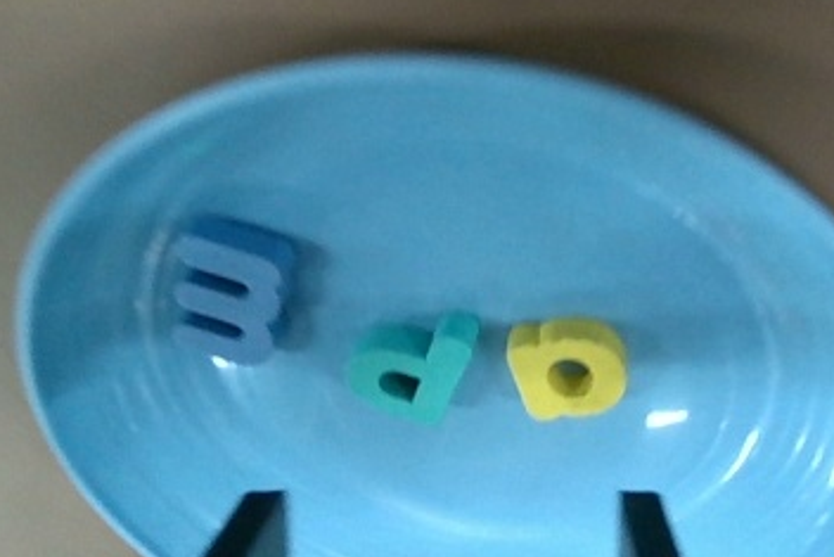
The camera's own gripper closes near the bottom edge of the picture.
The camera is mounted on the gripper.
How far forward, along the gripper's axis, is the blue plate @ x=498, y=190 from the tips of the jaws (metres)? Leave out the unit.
0.026
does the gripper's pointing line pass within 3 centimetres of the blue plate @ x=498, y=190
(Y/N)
N
